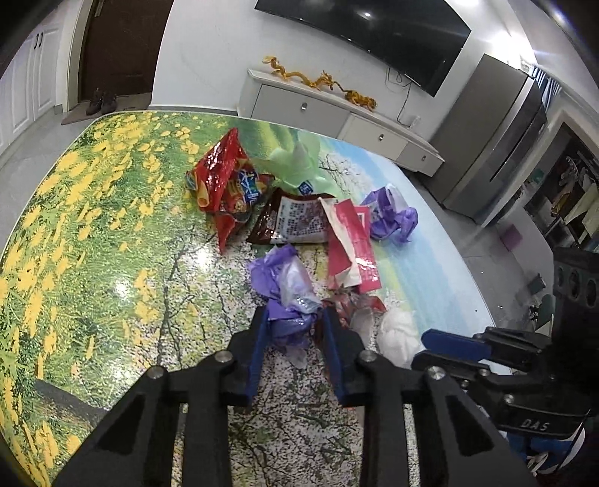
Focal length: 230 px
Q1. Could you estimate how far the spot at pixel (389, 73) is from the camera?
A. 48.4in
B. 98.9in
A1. A. 48.4in

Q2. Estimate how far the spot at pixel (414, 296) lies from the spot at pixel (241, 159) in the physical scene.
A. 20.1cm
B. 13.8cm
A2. A. 20.1cm

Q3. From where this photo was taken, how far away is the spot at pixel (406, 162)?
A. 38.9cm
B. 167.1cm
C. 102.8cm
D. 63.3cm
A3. B. 167.1cm

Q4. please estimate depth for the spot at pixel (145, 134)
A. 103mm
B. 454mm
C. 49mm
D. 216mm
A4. D. 216mm

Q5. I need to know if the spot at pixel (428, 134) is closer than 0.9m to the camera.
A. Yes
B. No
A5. B. No

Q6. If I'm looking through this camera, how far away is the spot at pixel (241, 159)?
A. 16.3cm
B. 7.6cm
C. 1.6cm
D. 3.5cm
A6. A. 16.3cm

